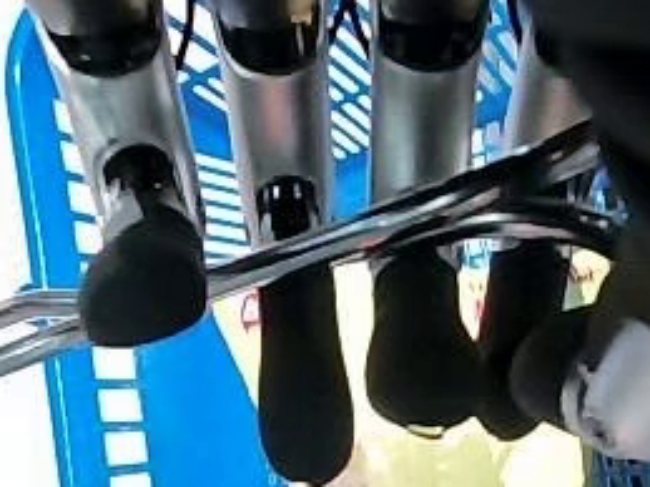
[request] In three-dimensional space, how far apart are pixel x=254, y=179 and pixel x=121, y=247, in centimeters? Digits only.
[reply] 4.0
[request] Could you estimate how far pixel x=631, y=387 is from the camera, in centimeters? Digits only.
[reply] 9.0
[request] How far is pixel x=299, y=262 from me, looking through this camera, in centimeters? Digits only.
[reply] 13.0
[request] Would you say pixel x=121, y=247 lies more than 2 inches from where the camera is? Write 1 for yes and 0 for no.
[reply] 1
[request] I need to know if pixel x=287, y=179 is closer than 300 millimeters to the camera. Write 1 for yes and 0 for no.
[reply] 1
